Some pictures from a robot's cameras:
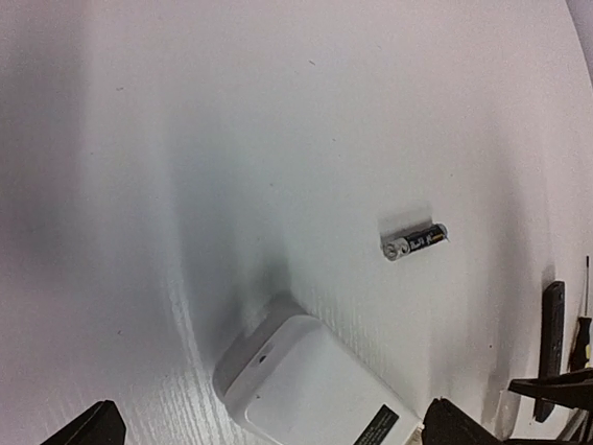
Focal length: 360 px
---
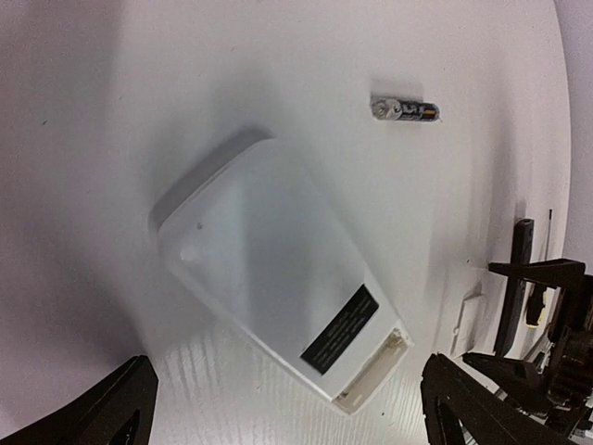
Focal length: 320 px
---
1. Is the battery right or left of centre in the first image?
right
